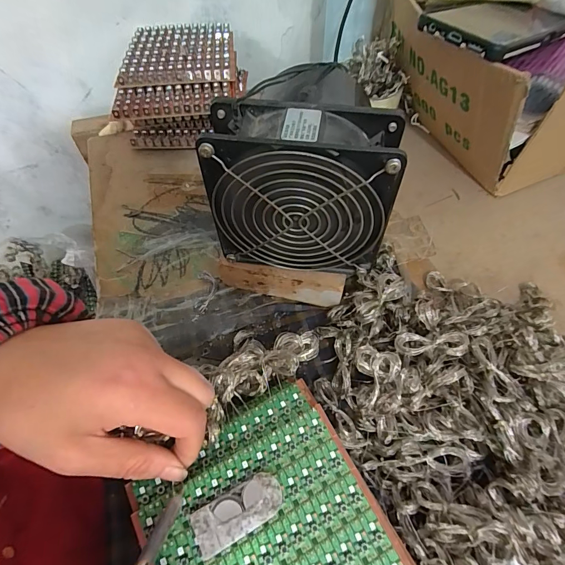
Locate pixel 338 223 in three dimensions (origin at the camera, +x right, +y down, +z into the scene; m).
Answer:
(0.037, -0.040, 0.244)

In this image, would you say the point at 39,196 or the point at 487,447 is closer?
the point at 487,447

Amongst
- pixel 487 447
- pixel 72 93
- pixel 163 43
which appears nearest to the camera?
pixel 487 447

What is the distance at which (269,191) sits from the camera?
22.8 cm

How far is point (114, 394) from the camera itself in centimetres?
17.4

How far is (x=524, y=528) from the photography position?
185 mm

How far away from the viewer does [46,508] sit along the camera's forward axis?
263 mm

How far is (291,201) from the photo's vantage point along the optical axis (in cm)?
23.3

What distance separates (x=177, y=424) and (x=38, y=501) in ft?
0.534

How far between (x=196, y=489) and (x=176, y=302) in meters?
0.161

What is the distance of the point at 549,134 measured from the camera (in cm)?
34.1

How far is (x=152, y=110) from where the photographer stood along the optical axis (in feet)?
1.199

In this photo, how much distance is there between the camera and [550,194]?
0.404 meters

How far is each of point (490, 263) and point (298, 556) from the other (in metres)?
0.301

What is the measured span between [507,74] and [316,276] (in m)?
0.213

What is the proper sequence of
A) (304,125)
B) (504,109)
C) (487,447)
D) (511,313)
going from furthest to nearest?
(504,109) → (511,313) → (487,447) → (304,125)

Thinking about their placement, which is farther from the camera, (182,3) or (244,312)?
(182,3)

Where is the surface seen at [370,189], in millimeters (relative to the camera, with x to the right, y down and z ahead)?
(51, -54, 212)

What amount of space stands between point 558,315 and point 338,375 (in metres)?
0.212

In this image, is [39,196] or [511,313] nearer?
[511,313]

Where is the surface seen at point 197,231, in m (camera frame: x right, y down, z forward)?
(-0.087, -0.052, 0.373)

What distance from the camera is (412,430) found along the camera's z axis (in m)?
0.256

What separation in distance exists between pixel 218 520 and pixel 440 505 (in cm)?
13.3
